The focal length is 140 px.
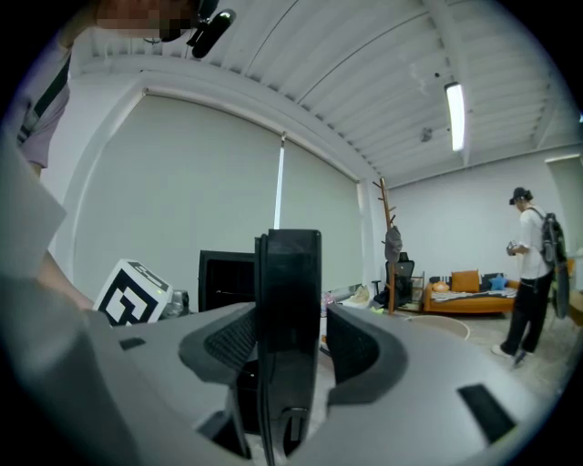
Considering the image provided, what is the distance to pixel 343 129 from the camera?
1717 mm

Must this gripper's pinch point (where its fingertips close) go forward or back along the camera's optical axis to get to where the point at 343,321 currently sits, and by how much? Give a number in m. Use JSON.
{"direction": "back", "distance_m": 0.027}

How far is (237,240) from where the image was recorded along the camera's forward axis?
1132 mm

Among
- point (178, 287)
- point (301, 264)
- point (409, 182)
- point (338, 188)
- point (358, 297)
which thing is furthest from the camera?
point (409, 182)

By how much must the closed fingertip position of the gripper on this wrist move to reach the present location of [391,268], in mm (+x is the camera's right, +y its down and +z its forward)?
(733, 196, 771)

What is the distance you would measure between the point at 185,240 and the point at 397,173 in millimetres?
3885

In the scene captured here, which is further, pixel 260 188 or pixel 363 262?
pixel 363 262

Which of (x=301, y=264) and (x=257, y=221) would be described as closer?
(x=301, y=264)

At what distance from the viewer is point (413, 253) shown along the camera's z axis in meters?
2.414

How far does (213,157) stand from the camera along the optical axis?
3.439ft

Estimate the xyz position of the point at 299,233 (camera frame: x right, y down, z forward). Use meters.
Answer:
(0.005, -0.001, 0.104)

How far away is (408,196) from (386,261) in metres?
1.671

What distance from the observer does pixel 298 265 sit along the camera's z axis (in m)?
0.099

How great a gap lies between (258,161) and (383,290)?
9.172 feet

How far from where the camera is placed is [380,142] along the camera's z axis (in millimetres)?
1829

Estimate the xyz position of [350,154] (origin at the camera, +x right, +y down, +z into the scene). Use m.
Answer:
(0.979, -1.382, 2.065)

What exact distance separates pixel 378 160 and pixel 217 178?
9.273 feet

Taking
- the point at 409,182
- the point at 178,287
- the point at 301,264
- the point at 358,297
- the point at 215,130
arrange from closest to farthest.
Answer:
1. the point at 301,264
2. the point at 178,287
3. the point at 215,130
4. the point at 358,297
5. the point at 409,182

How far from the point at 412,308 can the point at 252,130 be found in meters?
3.556

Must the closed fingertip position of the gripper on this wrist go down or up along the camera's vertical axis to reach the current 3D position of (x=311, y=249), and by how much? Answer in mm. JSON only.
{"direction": "up", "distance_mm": 41}

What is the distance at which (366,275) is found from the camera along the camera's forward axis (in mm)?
2214

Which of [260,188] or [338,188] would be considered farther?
[338,188]

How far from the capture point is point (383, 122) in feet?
4.709

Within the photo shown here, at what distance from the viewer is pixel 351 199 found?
231.2 centimetres

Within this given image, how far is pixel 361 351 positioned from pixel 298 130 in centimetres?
204.3

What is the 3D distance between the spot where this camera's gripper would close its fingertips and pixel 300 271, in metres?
0.029

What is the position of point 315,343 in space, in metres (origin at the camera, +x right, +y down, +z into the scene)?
(0.018, 0.089, 0.094)
